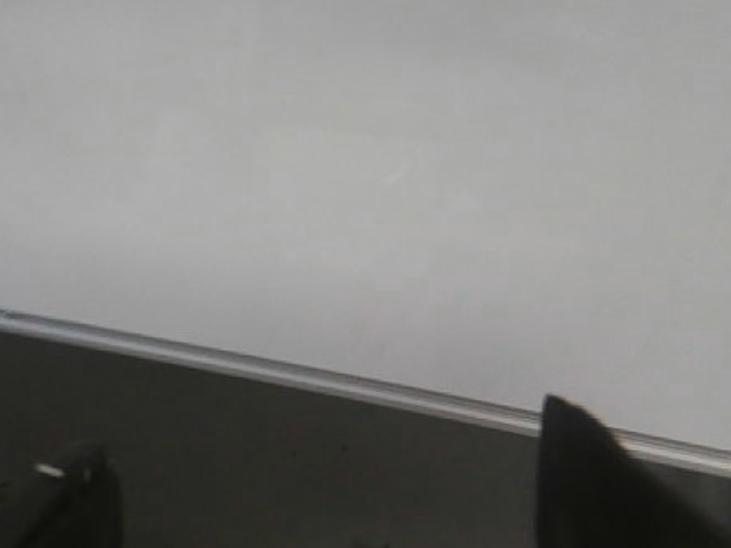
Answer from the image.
Is point <720, 176> nearer to the camera than the dark grey floor at <288, 490>, or the other way round? Use a full sentence. Answer: Of the two, the dark grey floor at <288, 490> and point <720, 176>, the one nearest the camera is point <720, 176>.
Is point <27, 185> nearer to the camera than point <39, 411>, or the other way round? Use a full sentence. Answer: Of the two, point <39, 411> and point <27, 185>, the one nearest the camera is point <27, 185>.
Is point <334, 503> nearer to the camera than point <444, 82>, or the other way round? Use a full sentence. Answer: Of the two, point <444, 82> and point <334, 503>, the one nearest the camera is point <444, 82>.
How far back from the lens is point <279, 460>? Use a full sentence. Answer: The estimated depth of point <279, 460> from the camera is 112.0 centimeters.
What's the distance from my viewpoint to point <200, 507>? Tell me briefly. Answer: Point <200, 507> appears at a camera distance of 110.2 centimeters.
How far is it from point <39, 411> over to the dark grey floor at <288, 490>? Use a full sentence. Answer: The estimated distance from the dark grey floor at <288, 490> to point <39, 411> is 38.2 centimeters.
how far between point <27, 185> and point <444, 82>
Tell me briefly. Answer: The estimated distance from point <444, 82> to point <27, 185> is 21.7 centimeters.
